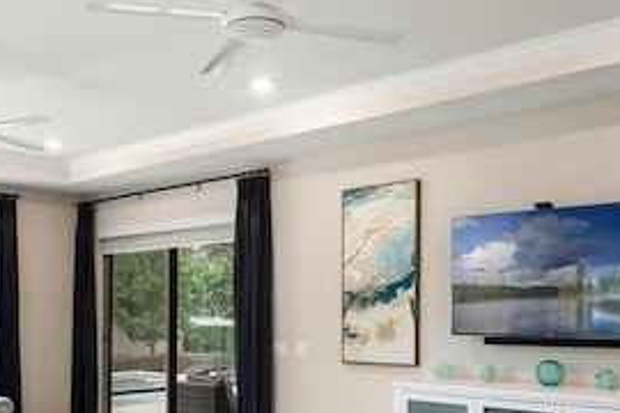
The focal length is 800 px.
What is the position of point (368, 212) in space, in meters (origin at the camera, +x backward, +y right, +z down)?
(-5.87, 0.42, 0.06)

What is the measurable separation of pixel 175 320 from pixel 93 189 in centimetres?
158

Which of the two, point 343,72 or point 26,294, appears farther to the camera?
point 26,294

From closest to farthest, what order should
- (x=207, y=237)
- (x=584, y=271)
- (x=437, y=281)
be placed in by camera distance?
(x=584, y=271), (x=437, y=281), (x=207, y=237)

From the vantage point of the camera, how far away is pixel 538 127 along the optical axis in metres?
5.11

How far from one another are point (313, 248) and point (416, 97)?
1.67m

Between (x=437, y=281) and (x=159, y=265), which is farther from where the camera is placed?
(x=159, y=265)

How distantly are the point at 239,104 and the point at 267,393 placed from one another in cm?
231

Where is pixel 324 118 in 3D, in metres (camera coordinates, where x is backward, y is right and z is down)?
(-5.57, 0.09, -0.59)

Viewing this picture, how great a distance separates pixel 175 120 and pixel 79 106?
76 centimetres

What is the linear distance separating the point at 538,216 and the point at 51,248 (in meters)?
5.18

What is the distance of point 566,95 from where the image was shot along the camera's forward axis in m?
4.82

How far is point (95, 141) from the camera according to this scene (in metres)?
6.76

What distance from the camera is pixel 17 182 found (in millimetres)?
7561

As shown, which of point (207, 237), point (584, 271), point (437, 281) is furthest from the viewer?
point (207, 237)

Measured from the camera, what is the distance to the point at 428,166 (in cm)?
563

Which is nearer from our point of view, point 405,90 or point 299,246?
point 405,90

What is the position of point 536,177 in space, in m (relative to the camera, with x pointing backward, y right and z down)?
(-5.08, 1.39, -0.16)

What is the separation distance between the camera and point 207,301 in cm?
727

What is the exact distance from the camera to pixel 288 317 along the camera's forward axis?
21.0ft

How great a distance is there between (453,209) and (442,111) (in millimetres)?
699

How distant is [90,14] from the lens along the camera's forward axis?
157 inches

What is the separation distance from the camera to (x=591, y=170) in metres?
4.86
